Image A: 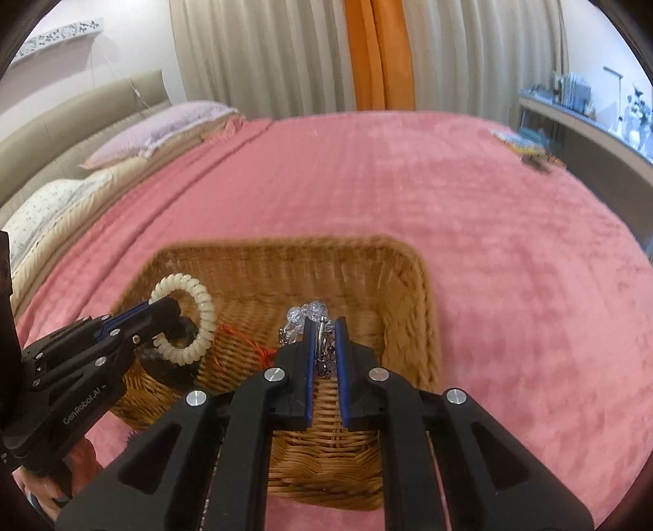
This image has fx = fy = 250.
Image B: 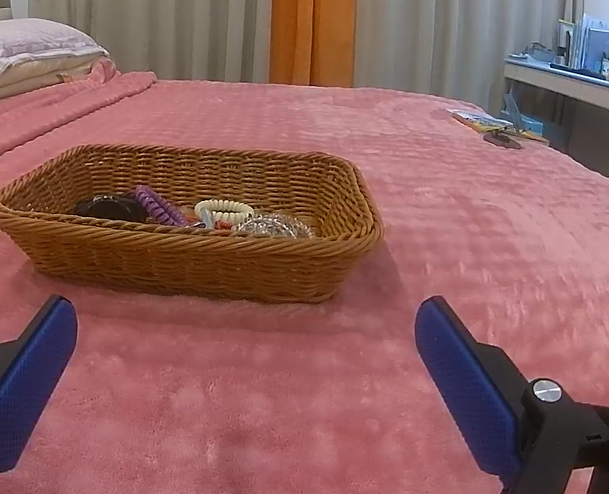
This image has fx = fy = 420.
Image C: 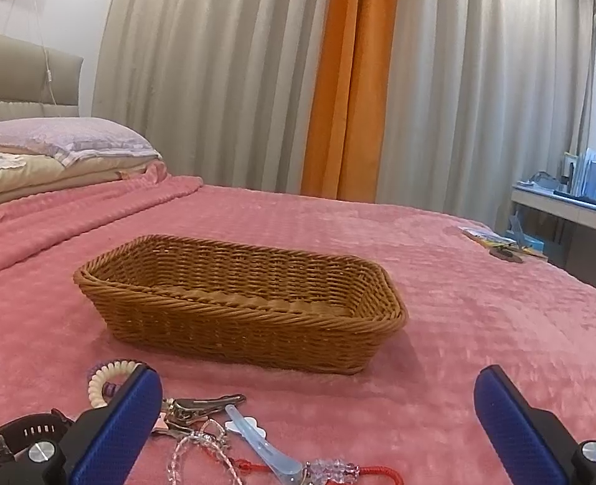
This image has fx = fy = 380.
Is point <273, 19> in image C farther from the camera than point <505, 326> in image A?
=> yes
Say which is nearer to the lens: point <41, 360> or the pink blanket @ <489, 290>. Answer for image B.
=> point <41, 360>
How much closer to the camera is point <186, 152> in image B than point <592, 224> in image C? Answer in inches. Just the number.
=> 35.0
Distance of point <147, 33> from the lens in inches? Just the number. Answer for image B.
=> 71.6
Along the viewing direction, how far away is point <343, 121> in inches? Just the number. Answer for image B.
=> 34.8
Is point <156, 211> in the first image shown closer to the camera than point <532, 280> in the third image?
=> yes
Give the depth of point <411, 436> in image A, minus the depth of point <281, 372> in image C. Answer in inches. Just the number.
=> -10.1
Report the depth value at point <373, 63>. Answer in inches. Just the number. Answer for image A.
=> 50.0
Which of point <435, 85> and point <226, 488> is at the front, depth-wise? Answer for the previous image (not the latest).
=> point <226, 488>
